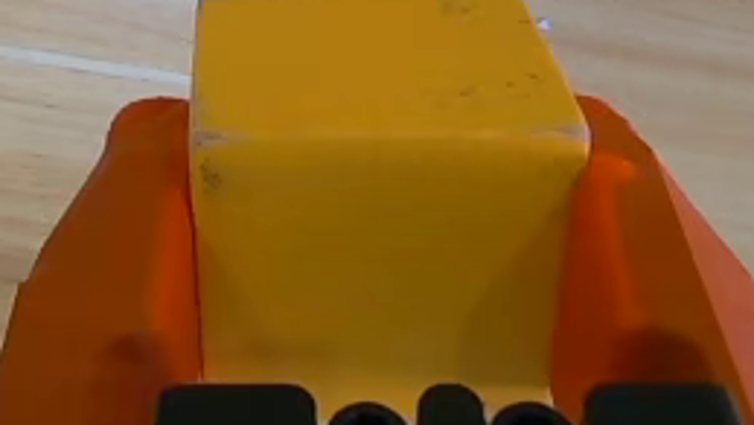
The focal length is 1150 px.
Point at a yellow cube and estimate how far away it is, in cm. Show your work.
Position in the image: (388, 129)
Opposite edges: (193, 196), (569, 196)
Apparent size = 569 - 193 = 376 px
True size ≈ 4.1 cm
Depth = focal length · true size / apparent size = 1150 · 4.1 / 376 = 12.5 cm
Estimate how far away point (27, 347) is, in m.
0.102
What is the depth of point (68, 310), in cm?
10.6
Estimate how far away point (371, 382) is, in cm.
13.6
